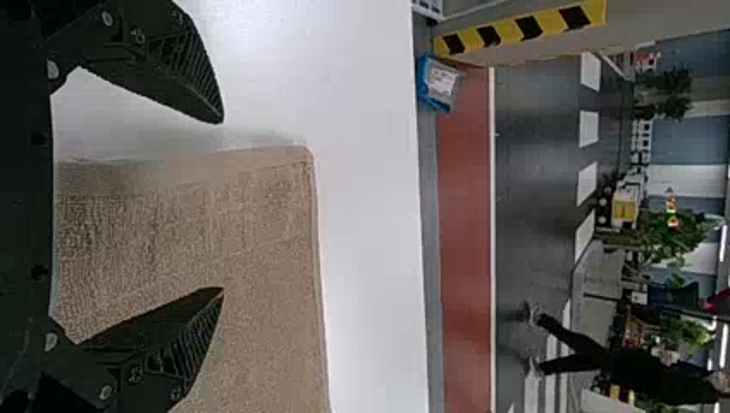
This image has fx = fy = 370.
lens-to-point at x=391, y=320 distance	0.41m
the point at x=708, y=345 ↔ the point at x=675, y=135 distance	5.89m
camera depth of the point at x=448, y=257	2.36m
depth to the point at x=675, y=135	10.93m
